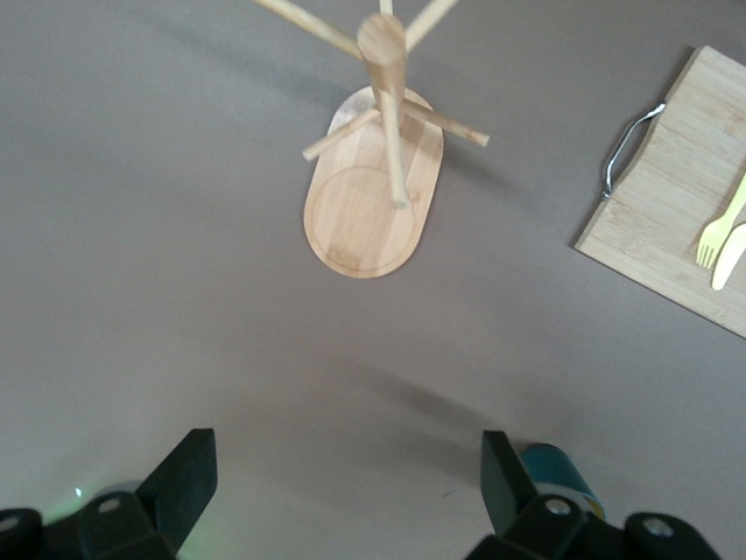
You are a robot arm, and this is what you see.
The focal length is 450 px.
From the camera's point of view, which way should the gripper move to reach the cup seen at (562,473), right or left?
right
If the camera had to face away from the cup seen at (562,473), which way would it rotate, left or right?
left
